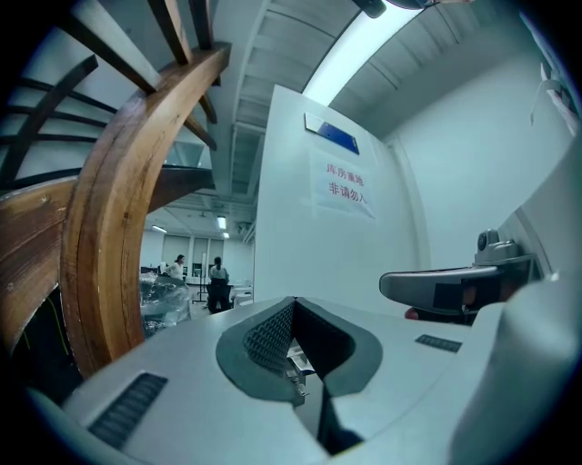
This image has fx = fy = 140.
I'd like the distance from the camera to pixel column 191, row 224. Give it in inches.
107.6
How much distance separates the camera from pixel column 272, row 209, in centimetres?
31.9
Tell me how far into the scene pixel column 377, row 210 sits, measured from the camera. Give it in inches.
19.7
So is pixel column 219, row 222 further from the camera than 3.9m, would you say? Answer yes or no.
No
